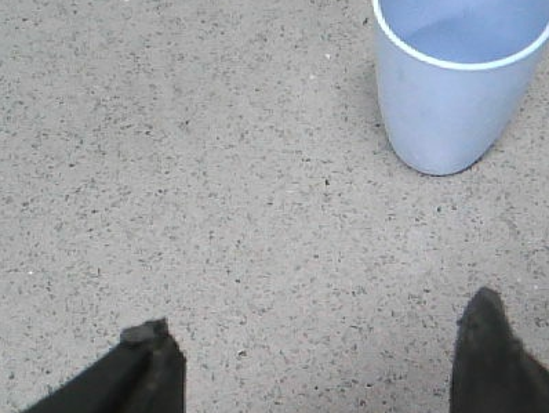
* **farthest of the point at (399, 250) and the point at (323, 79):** the point at (323, 79)
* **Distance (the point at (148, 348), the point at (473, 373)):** 5.1 centimeters
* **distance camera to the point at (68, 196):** 38.0 centimeters
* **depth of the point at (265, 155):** 38.0 centimeters
